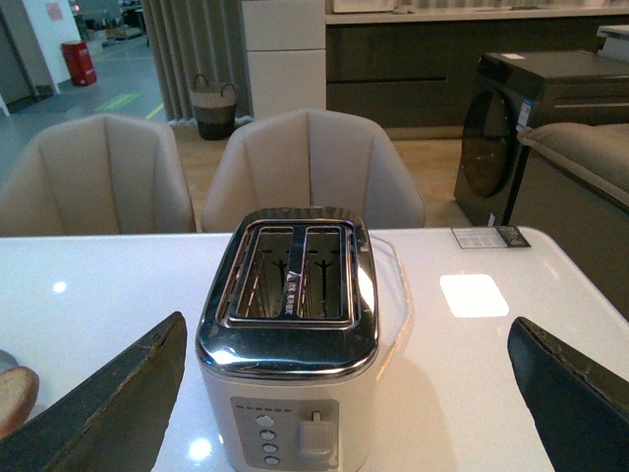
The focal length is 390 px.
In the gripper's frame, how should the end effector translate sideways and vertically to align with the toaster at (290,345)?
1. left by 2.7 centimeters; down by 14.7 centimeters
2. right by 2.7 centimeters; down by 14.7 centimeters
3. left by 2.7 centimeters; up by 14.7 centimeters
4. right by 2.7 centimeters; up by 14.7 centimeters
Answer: 1
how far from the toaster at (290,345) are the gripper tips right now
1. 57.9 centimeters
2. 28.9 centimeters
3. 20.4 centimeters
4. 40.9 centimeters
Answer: 3
